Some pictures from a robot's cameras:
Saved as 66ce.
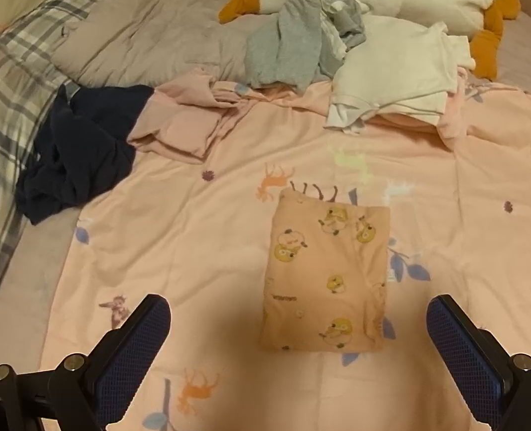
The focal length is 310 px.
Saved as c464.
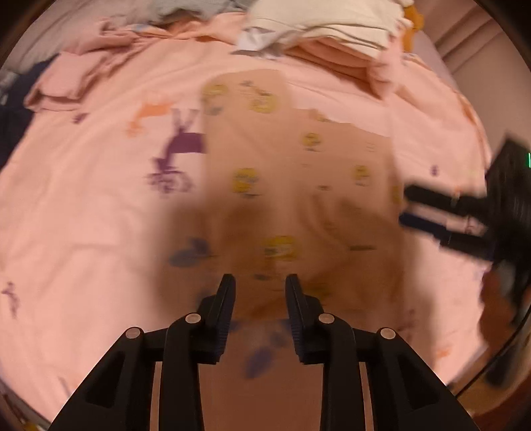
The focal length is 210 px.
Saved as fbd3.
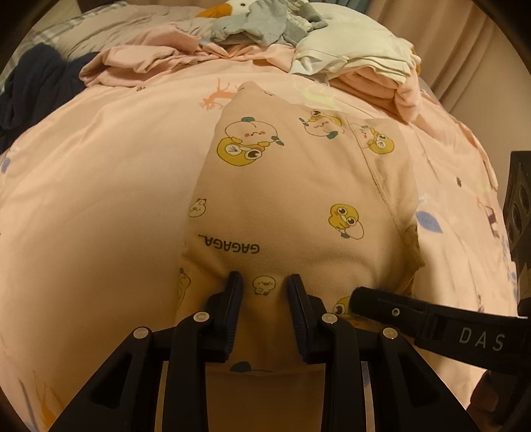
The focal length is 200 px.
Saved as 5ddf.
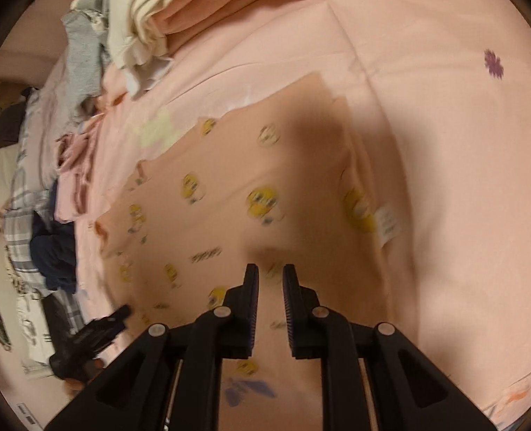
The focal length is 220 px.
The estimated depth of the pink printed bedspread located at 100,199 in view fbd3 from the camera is 114 mm.
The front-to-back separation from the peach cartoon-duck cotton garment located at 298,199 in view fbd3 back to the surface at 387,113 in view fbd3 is 196 mm.
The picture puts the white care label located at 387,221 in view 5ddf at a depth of 118 mm.
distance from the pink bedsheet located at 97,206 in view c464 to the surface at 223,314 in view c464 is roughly 169 mm
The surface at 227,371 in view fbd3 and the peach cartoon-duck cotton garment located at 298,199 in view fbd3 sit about 111 mm from each other.
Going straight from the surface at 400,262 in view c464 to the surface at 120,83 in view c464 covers 433 mm.
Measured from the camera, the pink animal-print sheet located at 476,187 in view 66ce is 490 mm away.
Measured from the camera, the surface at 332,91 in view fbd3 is 286 mm away.
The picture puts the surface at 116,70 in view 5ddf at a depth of 204 mm.
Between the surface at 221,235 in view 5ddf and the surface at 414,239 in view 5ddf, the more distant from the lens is the surface at 221,235 in view 5ddf.
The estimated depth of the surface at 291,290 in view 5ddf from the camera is 92 mm.
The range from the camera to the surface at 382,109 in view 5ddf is 111 mm.
